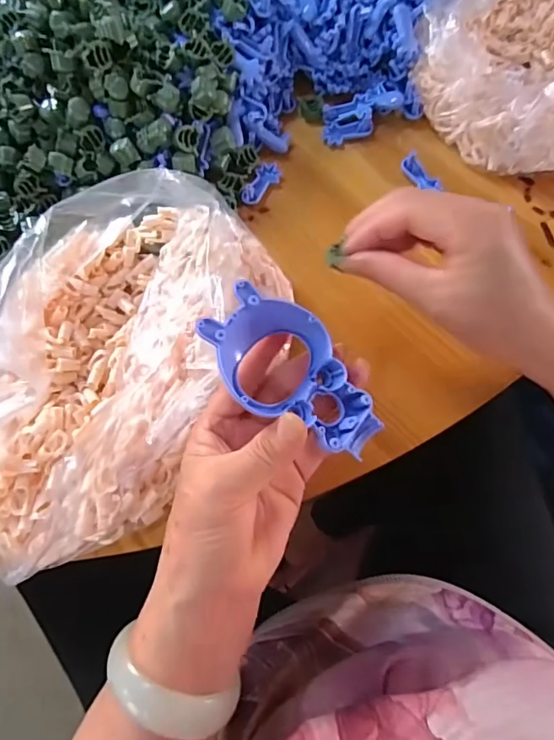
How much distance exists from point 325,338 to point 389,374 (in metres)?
0.09

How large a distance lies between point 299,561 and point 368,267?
0.70 metres

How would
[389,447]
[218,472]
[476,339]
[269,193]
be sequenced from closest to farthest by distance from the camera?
[218,472], [476,339], [389,447], [269,193]

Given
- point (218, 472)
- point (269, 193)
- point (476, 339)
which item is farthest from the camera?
point (269, 193)

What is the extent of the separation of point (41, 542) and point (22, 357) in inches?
4.23

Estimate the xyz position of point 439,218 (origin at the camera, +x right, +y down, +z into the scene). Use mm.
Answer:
(78, -74, 236)

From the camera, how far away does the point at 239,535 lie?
23.6 cm

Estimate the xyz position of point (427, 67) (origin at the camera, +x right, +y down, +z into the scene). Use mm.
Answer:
(115, -231, 364)

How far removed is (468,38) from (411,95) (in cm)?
5.1

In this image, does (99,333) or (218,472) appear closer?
(218,472)

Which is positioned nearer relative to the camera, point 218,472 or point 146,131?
point 218,472

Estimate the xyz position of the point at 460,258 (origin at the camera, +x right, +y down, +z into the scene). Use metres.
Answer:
(0.088, -0.054, 0.236)

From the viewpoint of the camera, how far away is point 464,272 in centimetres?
23.9

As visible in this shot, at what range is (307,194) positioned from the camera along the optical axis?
367 mm

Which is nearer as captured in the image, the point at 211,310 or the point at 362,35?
the point at 211,310

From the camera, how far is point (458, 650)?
1.064 ft

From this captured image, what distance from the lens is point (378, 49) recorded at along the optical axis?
1.230 ft

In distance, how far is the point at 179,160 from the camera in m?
0.33

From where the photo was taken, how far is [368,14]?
0.36 meters

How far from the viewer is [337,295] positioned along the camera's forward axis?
0.34 m

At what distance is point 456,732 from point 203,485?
6.08 inches

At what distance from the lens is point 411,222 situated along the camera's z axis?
0.24 metres

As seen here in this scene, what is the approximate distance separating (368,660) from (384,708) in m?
0.08
